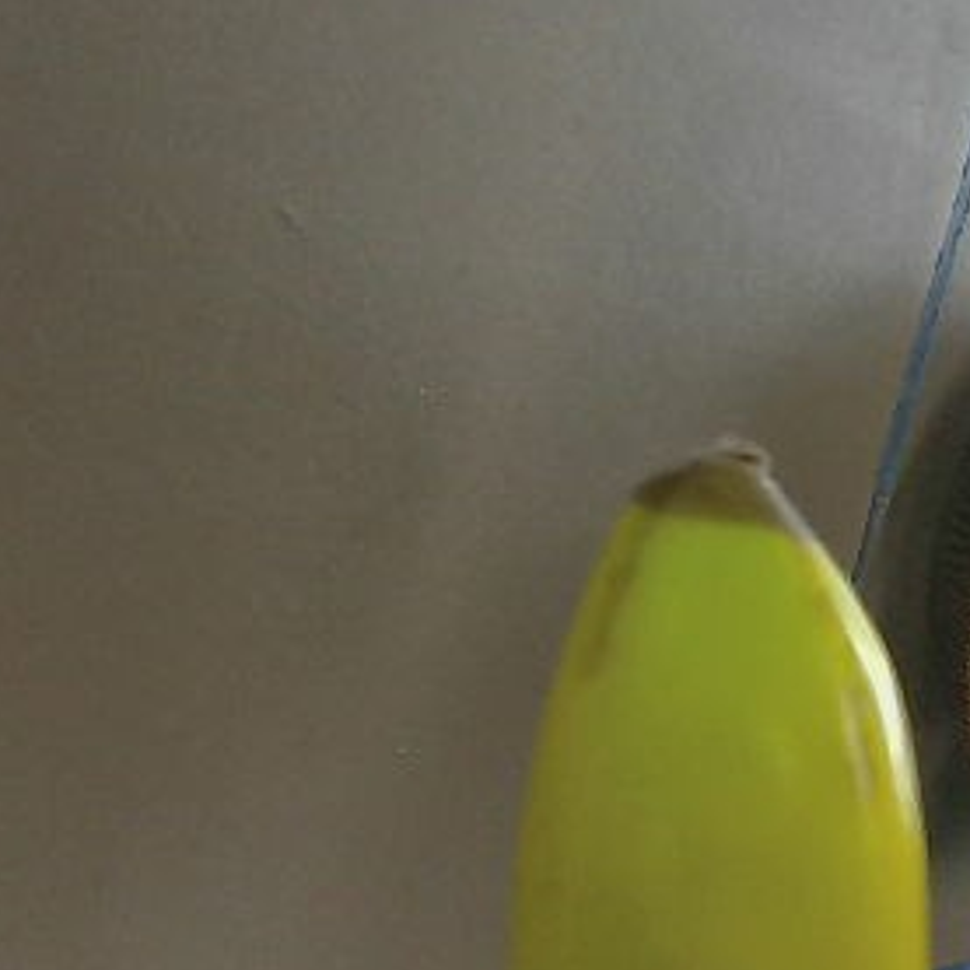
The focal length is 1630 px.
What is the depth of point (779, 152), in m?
0.506
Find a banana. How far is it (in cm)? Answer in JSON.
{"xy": [723, 880], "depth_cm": 12.6}
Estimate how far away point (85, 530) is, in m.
0.351
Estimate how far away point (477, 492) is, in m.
0.437
